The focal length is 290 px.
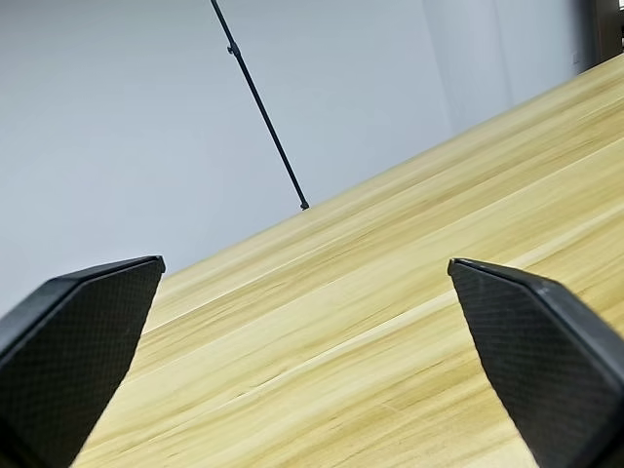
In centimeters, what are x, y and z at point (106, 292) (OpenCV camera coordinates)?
(-4.9, 1.0, 7.0)

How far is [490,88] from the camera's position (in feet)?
3.245

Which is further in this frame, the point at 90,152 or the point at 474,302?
the point at 90,152

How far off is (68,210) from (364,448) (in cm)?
114.4

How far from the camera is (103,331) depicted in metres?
0.068

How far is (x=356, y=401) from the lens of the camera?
267mm

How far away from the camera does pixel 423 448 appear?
0.213m

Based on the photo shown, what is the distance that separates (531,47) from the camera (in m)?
0.963

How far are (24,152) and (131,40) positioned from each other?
1.543ft

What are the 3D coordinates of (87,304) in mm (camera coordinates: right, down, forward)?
(-48, 12, 63)

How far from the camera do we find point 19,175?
0.903 m

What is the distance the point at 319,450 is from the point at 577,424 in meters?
0.244

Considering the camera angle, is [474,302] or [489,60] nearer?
[474,302]

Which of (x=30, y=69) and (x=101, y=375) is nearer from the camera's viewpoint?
(x=101, y=375)

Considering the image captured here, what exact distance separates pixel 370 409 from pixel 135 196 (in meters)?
1.010

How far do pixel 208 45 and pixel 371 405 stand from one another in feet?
3.376

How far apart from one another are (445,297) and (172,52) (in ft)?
3.288

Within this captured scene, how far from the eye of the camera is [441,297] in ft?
1.102

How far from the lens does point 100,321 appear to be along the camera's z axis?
67 mm

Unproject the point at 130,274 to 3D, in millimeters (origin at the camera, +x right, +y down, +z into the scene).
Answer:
(-50, 7, 80)

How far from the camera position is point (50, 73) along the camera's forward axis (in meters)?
0.834
